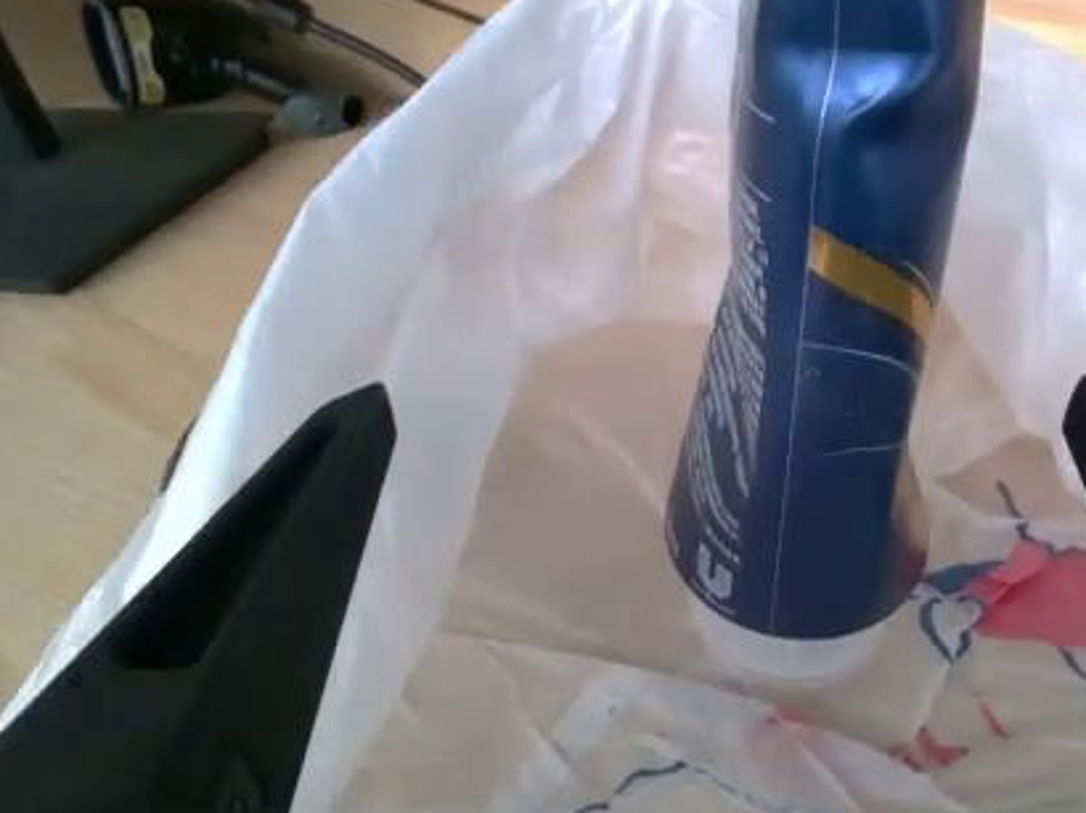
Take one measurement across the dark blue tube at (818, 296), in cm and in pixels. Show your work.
True span ~ 3.1 cm
Edge pixels: (726, 286), (934, 309)
Span in the image = sqrt((934 - 726)**2 + (309 - 286)**2) = 209 px
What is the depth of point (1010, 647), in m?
0.20
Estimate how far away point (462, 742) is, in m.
0.18
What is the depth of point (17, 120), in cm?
42.5
